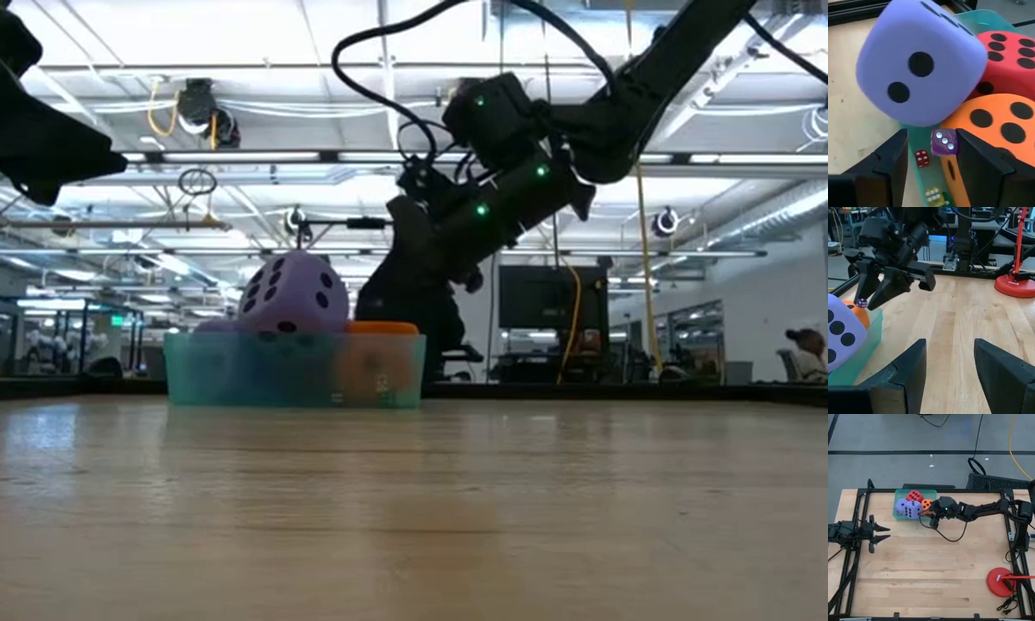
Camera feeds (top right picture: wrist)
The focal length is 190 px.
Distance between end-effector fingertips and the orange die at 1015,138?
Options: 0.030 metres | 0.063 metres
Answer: 0.063 metres
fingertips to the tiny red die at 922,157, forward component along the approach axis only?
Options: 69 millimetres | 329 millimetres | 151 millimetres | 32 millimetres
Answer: 69 millimetres
